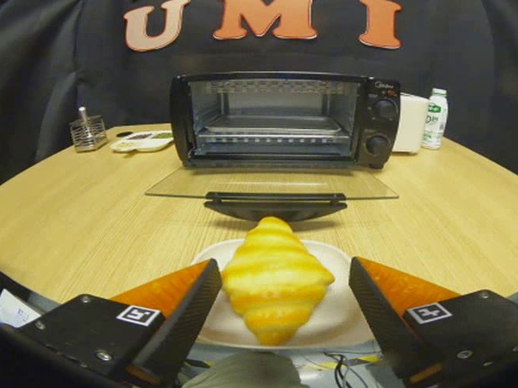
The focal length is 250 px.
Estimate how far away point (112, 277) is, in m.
0.17
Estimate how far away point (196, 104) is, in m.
0.40
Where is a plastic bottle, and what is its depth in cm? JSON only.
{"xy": [435, 118], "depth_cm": 53.0}
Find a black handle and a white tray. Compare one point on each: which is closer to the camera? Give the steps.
Black handle: at (275, 204), depth ≈ 26.1 cm
White tray: at (143, 140), depth ≈ 58.0 cm
Comparison: 26.1 < 58.0
Closer: black handle
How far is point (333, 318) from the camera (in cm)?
15.1
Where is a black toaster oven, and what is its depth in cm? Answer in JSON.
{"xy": [383, 122], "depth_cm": 36.9}
